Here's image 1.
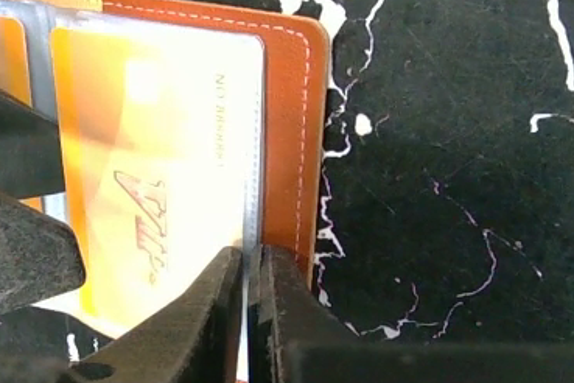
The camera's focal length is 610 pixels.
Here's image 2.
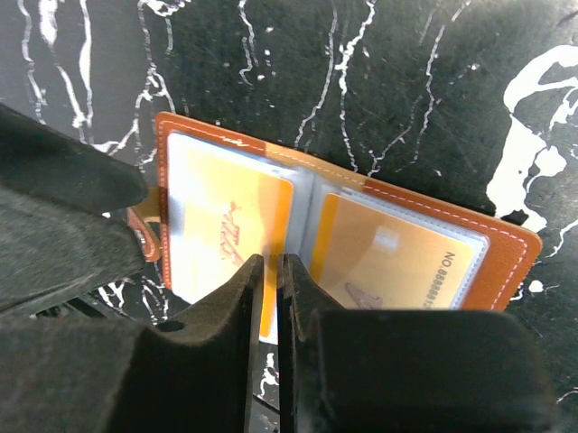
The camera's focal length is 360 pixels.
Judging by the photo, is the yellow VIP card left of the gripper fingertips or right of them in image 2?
right
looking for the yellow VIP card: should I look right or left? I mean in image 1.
left
